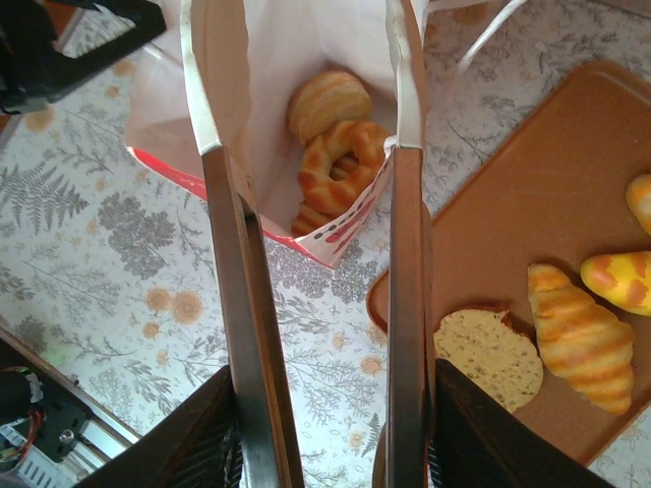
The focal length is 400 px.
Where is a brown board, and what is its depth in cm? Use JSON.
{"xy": [545, 202], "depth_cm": 42.0}
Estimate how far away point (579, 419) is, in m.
0.39
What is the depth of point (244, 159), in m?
0.10
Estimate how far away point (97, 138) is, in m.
0.54
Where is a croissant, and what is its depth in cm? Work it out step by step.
Position in the image: (584, 341)
Opposite edges: (551, 372), (603, 307)
Span in pixels = sqrt((603 - 551)**2 + (372 - 307)**2) = 83 px
Real span ~ 7.8 cm
Depth = focal length * real span / span in pixels = 400 * 7.8 / 83 = 37.6 cm
